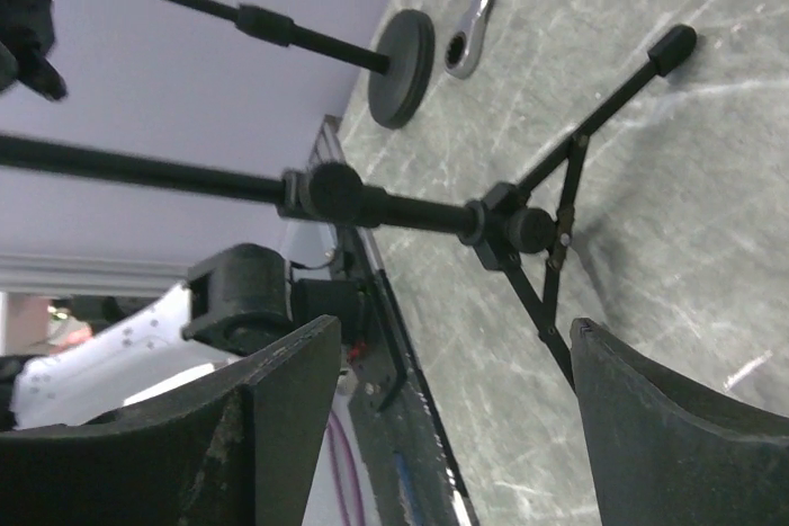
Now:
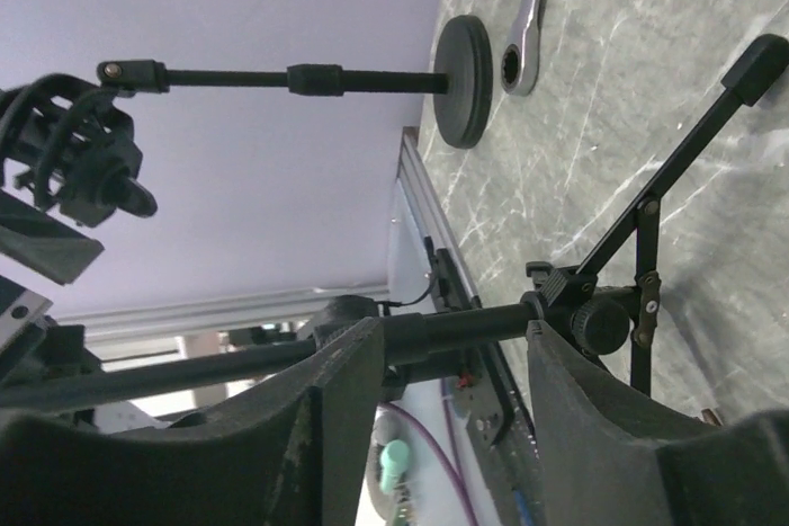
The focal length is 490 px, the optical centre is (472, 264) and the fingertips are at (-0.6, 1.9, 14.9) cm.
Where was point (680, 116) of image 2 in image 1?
[599, 88]
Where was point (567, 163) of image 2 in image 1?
[496, 133]
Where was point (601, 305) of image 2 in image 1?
[534, 210]
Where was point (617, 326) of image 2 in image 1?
[545, 230]
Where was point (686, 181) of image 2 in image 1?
[599, 135]
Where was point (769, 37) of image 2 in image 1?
[682, 26]
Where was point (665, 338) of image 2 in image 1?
[567, 270]
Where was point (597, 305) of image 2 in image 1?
[530, 210]
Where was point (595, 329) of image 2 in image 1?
[528, 231]
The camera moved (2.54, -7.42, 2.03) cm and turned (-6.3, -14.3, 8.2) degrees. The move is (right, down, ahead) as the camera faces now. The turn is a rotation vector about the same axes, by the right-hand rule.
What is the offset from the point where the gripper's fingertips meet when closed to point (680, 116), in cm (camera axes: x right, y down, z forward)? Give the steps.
In image 1: (599, 88)
Lens distortion: small
Corrected for the turn = (599, 88) rotated by (6.3, 14.3, -8.2) degrees = (716, -26)
Disparity in y = -26 − 116 = -142 px
Pixels from centre = -26 − 264 = -290 px
Depth = (focal length × move down − pixels from centre × move ahead) ÷ disparity = (490 × (-7.42) − (-290) × 2.03) ÷ (-142) = (-3635.8 − (-588.7)) ÷ (-142) = -3047.1 ÷ (-142) = 21.5 cm
Right of the camera = (x − centre x) × depth ÷ focal length = (680 − 472) × 21.5 ÷ 490 = 9.1 cm
Down from the camera = (y − centre y) × depth ÷ focal length = (116 − 264) × 21.5 ÷ 490 = -6.5 cm
Offset = (right, down, depth) − fingertips = (9.1, -6.5, 21.5) − (-0.6, 1.9, 14.9) = (9.7, -8.4, 6.6) cm
Is that point where the fingertips would close? no
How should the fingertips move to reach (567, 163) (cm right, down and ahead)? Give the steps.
In image 1: (496, 133)
Lens distortion: small
Corrected for the turn = (496, 133) rotated by (6.3, 14.3, -8.2) degrees = (601, 55)
Disparity in y = 55 − 163 = -108 px
Pixels from centre = 55 − 264 = -209 px
Depth = (focal length × move down − pixels from centre × move ahead) ÷ disparity = (490 × (-7.42) − (-209) × 2.03) ÷ (-108) = (-3635.8 − (-424.27)) ÷ (-108) = -3211.53 ÷ (-108) = 29.7 cm
Right of the camera = (x − centre x) × depth ÷ focal length = (567 − 472) × 29.7 ÷ 490 = 5.8 cm
Down from the camera = (y − centre y) × depth ÷ focal length = (163 − 264) × 29.7 ÷ 490 = -6.1 cm
Offset = (right, down, depth) − fingertips = (5.8, -6.1, 29.7) − (-0.6, 1.9, 14.9) = (6.4, -8.0, 14.8) cm
Is that point where the fingertips would close? no
